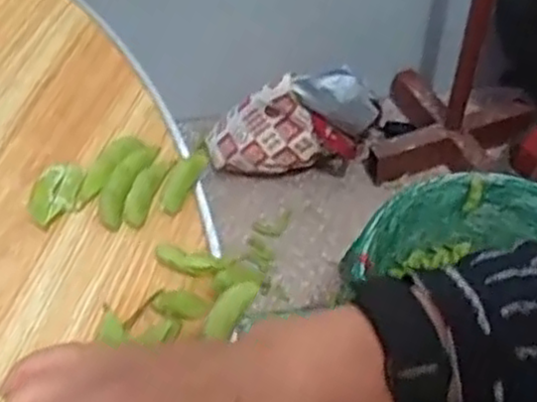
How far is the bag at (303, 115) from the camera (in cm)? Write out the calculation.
Edge pixels: (205, 145), (379, 108)
Actual size ≈ 31.9 cm
Apparent size = √((379 - 205)² + (145 - 108)²) = 178 px
Focal length ≈ 730 px
Distance from the camera = focal length × actual size / apparent size = 730 × 31.9 / 178 = 130.8 cm
